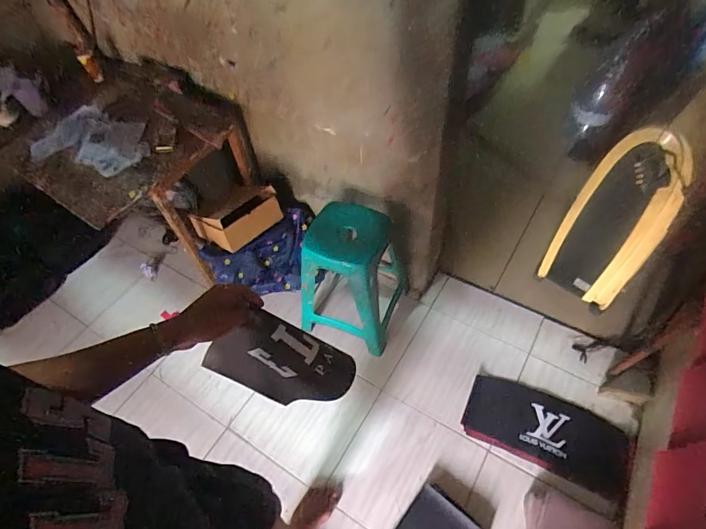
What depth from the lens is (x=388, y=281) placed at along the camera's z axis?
5.287 ft

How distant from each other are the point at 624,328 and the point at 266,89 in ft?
4.783

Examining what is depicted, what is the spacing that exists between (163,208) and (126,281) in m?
0.660

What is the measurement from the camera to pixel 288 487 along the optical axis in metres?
1.242

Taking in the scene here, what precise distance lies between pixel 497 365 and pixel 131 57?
1.824 metres

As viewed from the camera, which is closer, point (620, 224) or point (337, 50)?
point (337, 50)

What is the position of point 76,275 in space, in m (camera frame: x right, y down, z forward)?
(-1.198, 0.051, 1.772)

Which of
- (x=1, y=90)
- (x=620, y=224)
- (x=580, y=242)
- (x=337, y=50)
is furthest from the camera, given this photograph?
(x=1, y=90)

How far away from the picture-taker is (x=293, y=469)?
4.194ft

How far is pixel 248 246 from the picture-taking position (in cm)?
155.7

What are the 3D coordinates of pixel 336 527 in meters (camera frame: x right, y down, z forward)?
(-0.049, 0.765, 1.161)

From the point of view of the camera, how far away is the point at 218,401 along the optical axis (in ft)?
4.590

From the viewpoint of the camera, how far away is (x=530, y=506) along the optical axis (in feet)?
3.804

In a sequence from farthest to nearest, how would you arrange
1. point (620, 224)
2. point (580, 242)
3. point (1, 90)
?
point (1, 90) → point (580, 242) → point (620, 224)

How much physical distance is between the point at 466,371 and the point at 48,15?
206.5cm

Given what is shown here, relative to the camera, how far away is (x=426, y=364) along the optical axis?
4.797 ft

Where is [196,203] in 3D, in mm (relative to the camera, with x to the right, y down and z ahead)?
(-719, -278, 1887)

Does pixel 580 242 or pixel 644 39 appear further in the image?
pixel 644 39

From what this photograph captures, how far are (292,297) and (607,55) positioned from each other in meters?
1.688

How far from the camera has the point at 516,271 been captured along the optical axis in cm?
162.7

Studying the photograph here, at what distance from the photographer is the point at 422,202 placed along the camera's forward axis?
4.297 feet

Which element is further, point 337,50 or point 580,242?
point 580,242

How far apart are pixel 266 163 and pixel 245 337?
3.789 ft
